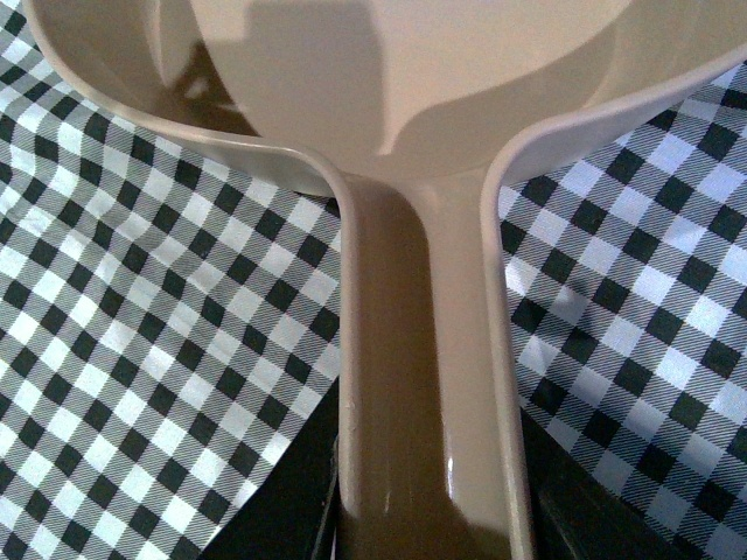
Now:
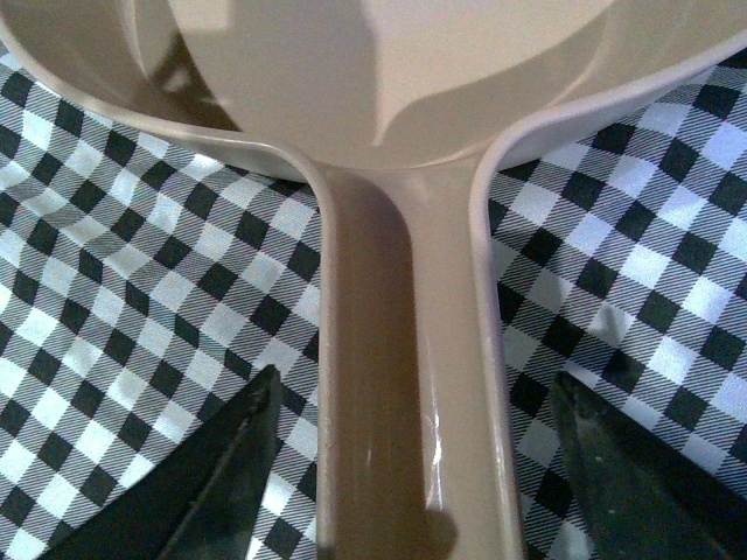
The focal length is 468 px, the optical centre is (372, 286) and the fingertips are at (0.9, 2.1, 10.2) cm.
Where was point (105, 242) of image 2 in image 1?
[151, 235]
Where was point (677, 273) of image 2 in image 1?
[681, 292]
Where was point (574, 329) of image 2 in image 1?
[591, 340]
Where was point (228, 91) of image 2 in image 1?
[247, 98]
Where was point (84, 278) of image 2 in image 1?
[125, 268]
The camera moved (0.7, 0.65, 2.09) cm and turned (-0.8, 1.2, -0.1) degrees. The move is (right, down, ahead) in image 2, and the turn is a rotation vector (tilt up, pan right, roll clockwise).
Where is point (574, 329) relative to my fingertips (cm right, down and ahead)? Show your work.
Match in image 1: (591, 340)
Lens distortion: small
Without the rotation = (591, 340) rotated by (0.8, -1.2, 0.1) degrees = (579, 333)
Disparity in x = 579 - 574 = 5 px, too small to triangulate
Depth by eye ≈ 13.8 cm
Right of the camera = (x - centre x) × depth / focal length = (574 - 372) × 13.8 / 468 = 6.0 cm
Down from the camera = (y - centre y) × depth / focal length = (329 - 286) × 13.8 / 468 = 1.3 cm
From the fingertips = (right, down, depth) - fingertips = (6.0, 1.3, 13.8) - (0.9, 2.1, 10.2) = (5.1, -0.8, 3.6) cm
Between the fingers? no
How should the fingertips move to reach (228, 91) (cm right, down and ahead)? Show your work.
Match in image 1: (247, 98)
Lens distortion: small
Without the rotation = (247, 98) rotated by (0.8, -1.2, 0.1) degrees = (236, 89)
Disparity in x = 236 - 228 = 8 px, too small to triangulate
Depth by eye ≈ 16.0 cm
Right of the camera = (x - centre x) × depth / focal length = (228 - 372) × 16.0 / 468 = -4.9 cm
Down from the camera = (y - centre y) × depth / focal length = (91 - 286) × 16.0 / 468 = -6.7 cm
From the fingertips = (right, down, depth) - fingertips = (-4.9, -6.7, 16.0) - (0.9, 2.1, 10.2) = (-5.8, -8.8, 5.8) cm
Between the fingers? no
